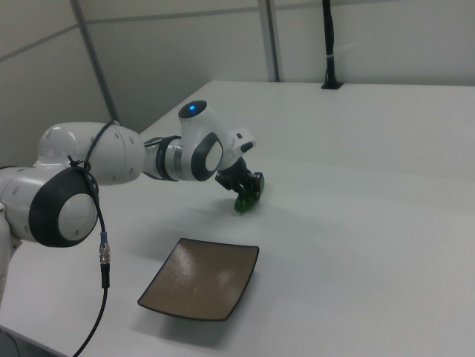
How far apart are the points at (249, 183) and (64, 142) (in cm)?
58.9
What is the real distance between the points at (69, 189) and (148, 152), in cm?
37.7
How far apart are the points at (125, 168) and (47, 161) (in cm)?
12.6
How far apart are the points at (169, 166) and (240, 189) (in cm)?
30.3
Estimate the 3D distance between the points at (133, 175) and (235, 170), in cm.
37.1
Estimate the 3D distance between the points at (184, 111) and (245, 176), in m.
0.254
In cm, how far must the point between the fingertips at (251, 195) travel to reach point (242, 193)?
2.6
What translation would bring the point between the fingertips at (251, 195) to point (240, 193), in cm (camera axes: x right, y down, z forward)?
-2.9, -0.9, -0.7
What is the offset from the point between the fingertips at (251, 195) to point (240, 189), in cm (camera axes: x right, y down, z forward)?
-3.1, -1.9, -1.1
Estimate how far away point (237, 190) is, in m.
1.242
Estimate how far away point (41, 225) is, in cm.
61.1
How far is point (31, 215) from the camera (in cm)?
61.4
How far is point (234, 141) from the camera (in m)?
1.087
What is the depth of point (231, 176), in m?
1.132
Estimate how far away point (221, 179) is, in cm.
121.5
